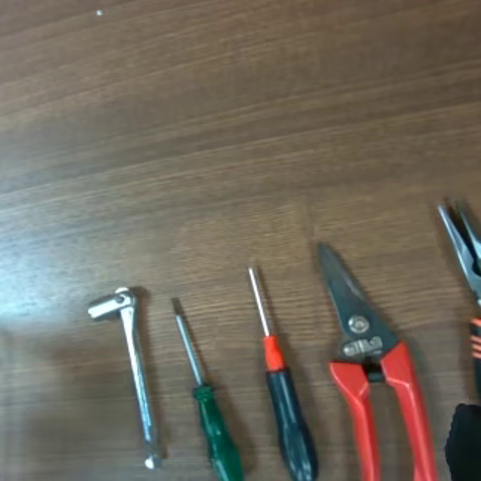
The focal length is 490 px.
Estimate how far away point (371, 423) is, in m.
0.305
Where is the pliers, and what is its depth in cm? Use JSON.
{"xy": [372, 360], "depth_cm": 31.1}
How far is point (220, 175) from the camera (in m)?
0.353
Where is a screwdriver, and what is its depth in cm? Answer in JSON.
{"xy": [296, 442], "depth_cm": 31.1}
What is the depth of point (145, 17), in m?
0.376
